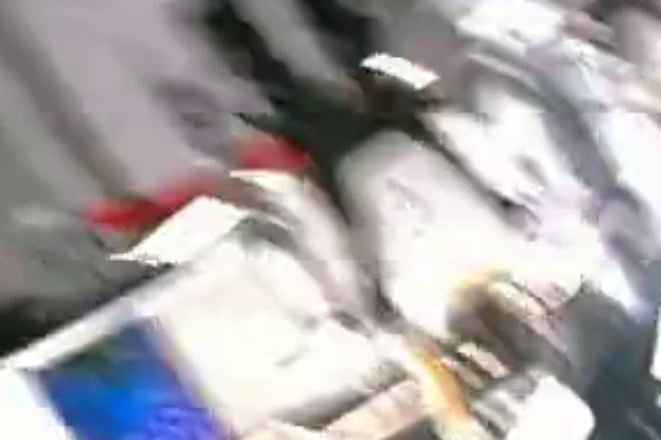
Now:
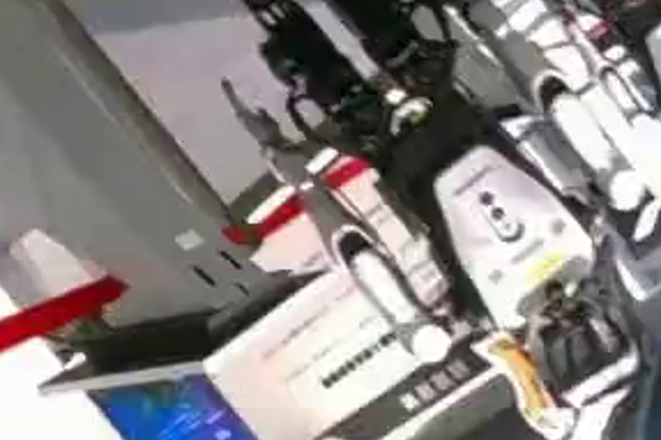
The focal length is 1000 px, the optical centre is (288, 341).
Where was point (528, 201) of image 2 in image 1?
[445, 194]
